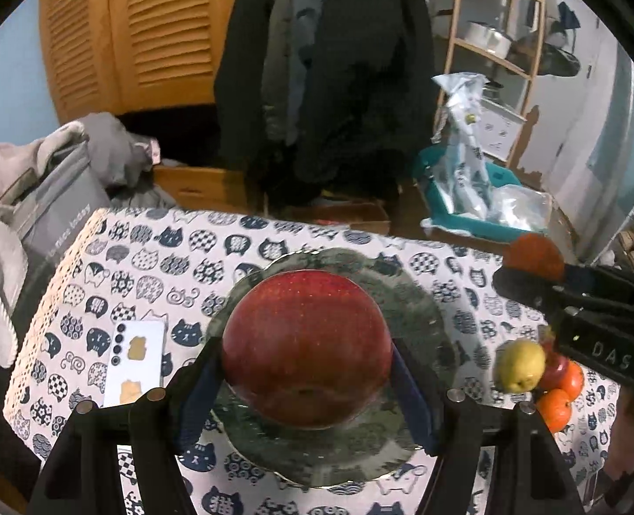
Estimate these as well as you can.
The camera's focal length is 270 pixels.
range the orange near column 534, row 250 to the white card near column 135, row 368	14.9 in.
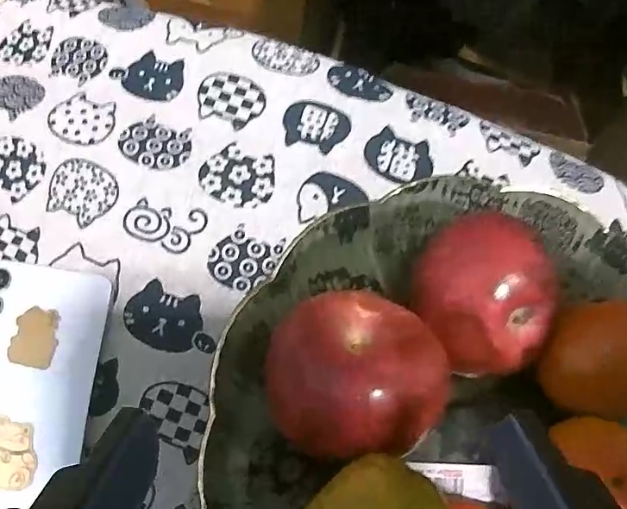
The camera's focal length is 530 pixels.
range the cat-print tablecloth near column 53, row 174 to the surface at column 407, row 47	23.2 in.
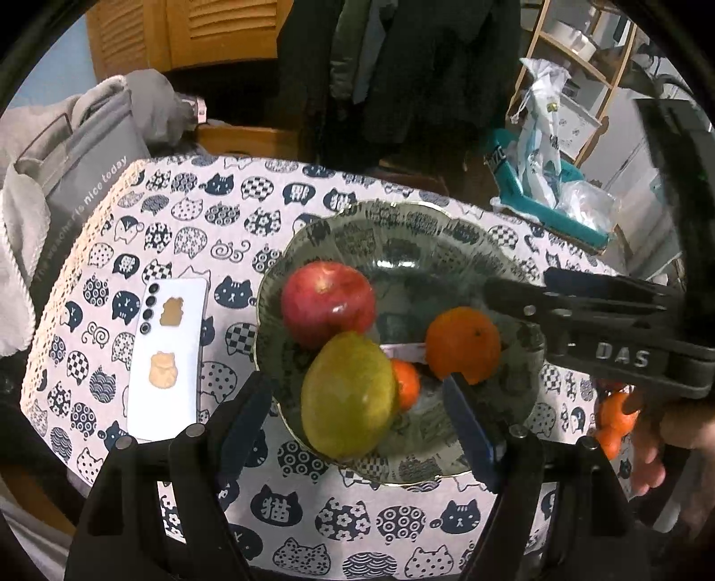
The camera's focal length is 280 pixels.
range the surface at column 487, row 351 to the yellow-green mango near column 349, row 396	4.8 in.
